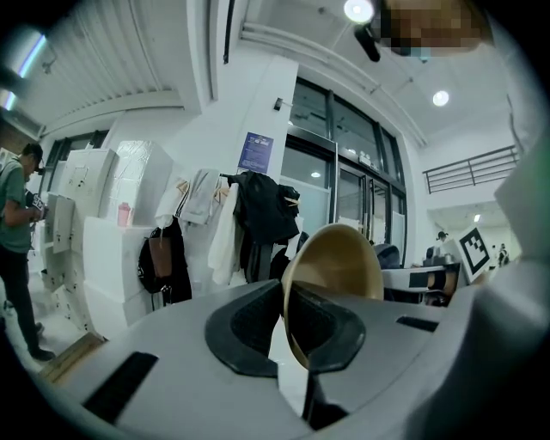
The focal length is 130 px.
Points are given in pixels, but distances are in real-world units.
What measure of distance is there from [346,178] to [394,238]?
1.885 meters

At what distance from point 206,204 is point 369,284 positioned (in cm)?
93.1

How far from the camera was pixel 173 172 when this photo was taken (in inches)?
39.61

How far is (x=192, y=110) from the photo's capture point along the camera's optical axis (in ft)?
3.481

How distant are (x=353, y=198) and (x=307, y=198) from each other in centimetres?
94.3

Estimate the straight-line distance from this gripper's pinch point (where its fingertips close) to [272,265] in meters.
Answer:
0.859

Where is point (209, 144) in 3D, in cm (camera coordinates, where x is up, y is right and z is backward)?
(74.5, -70.3, -112.7)

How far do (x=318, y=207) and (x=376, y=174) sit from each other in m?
1.648

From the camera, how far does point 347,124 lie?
234.8cm

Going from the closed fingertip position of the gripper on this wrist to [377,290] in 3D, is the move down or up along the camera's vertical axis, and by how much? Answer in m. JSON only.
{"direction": "down", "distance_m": 0.029}

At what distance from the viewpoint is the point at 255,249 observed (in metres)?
0.874

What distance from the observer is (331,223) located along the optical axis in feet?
5.862

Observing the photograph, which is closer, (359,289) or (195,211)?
(359,289)

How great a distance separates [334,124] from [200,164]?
8.300ft

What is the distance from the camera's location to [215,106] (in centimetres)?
117.0

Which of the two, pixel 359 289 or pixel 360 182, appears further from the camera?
pixel 360 182

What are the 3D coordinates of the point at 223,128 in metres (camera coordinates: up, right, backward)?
(0.971, -0.599, -1.180)

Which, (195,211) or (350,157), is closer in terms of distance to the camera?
(195,211)

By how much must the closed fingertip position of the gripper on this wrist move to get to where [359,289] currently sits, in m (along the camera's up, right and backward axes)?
(-0.029, 0.086, -0.014)

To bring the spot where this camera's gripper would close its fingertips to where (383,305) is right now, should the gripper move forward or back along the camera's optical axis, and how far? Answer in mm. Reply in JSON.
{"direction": "back", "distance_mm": 58}

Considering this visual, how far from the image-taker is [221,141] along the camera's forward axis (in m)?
1.166

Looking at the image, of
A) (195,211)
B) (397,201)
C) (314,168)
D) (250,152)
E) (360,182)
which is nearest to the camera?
(195,211)

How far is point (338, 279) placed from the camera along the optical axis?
0.133 meters

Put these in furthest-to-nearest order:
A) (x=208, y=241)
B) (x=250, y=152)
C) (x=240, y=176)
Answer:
(x=250, y=152), (x=208, y=241), (x=240, y=176)

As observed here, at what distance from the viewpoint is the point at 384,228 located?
88.35 inches

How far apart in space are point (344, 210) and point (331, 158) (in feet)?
2.970

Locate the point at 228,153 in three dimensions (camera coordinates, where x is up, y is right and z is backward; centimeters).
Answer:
(64.8, -50.3, -117.6)
